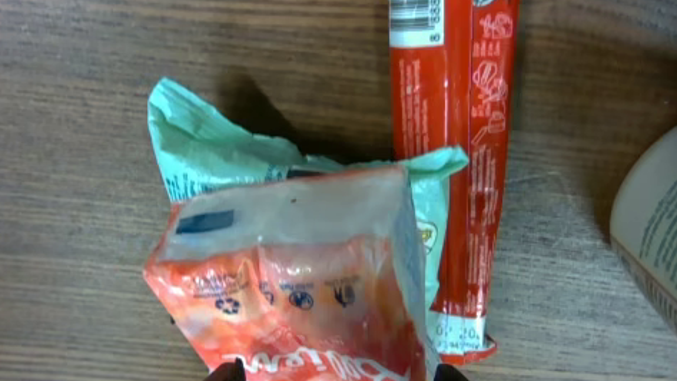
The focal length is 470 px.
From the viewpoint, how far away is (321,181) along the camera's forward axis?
10.5 cm

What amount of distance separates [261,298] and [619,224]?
0.11 meters

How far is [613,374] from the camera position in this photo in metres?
0.18

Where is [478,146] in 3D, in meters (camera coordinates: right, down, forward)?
(0.037, -0.011, 0.123)

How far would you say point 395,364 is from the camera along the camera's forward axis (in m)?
0.10

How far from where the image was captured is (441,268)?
0.14 meters

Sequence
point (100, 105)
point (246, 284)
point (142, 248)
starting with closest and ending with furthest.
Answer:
point (246, 284), point (100, 105), point (142, 248)

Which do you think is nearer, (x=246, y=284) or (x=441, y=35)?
(x=246, y=284)

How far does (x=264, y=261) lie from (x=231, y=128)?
4.3cm

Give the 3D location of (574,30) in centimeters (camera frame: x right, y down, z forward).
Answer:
(6.1, -4.1, 12.2)

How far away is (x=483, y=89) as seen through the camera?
0.386ft

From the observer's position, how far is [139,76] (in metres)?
0.13

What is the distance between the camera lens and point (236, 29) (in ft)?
0.41

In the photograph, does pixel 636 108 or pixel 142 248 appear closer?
pixel 636 108

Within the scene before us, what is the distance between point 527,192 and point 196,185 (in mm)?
98

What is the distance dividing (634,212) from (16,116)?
0.18 m

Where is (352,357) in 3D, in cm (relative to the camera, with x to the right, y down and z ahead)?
(0.3, 3.5, 9.5)

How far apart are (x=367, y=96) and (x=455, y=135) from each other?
0.03 metres

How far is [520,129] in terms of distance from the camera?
134 millimetres

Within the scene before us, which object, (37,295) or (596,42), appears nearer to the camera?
(596,42)

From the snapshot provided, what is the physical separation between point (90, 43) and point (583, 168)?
0.14m

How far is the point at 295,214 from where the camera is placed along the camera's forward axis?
0.10 m

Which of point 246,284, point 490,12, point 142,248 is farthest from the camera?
point 142,248
